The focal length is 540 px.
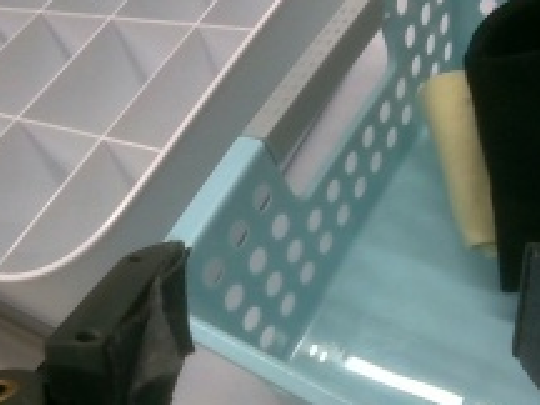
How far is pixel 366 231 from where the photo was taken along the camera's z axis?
23.8 cm

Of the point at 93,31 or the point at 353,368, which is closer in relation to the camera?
the point at 353,368

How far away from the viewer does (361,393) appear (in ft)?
0.645

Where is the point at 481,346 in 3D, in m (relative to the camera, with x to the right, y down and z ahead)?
(0.078, 0.053, 0.193)

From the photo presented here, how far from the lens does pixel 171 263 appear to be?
3.62 inches

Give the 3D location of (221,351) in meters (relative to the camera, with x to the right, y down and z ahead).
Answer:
(-0.012, 0.038, 0.136)

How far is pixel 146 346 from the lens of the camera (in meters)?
0.078

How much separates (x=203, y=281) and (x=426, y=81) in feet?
0.433

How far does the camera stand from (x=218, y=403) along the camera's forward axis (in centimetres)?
21.4

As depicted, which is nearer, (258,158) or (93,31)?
(258,158)

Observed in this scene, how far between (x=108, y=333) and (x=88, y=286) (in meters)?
0.124

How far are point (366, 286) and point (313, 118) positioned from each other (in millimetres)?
74

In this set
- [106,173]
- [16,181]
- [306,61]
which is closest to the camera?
[306,61]

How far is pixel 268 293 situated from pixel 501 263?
3.32 inches

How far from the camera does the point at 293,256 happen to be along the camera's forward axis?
7.94 inches

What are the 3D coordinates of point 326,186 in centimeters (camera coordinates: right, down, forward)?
(2.2, -0.6, 20.9)

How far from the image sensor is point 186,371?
227 mm

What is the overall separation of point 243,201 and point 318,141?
0.050 m

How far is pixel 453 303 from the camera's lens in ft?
0.677

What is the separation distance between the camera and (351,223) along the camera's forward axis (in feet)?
0.758

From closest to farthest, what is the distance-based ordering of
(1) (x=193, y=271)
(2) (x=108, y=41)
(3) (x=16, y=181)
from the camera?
(1) (x=193, y=271) < (3) (x=16, y=181) < (2) (x=108, y=41)

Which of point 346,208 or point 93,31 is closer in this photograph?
point 346,208

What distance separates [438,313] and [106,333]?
165 mm
